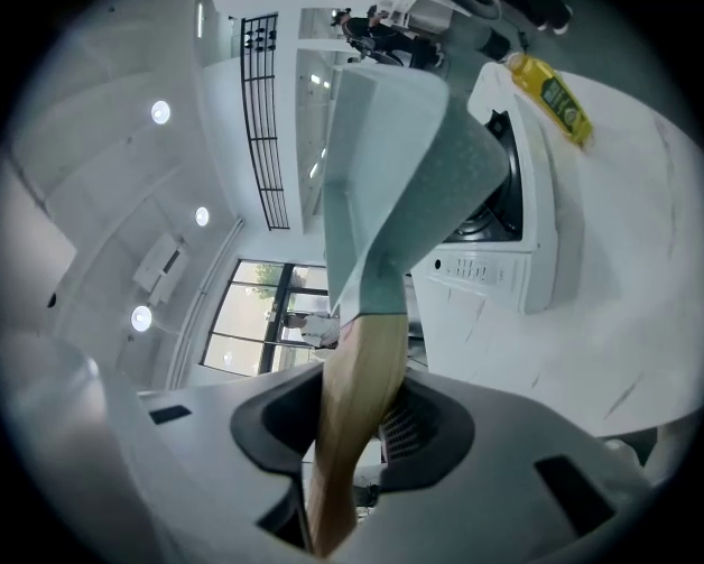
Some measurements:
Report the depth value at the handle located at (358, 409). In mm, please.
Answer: 70mm
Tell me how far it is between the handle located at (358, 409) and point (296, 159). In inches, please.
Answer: 195.6in
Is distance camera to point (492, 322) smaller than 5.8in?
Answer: no
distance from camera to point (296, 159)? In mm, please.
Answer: 3625mm
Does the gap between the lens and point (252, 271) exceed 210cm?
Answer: yes
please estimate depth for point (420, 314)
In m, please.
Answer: 0.571m
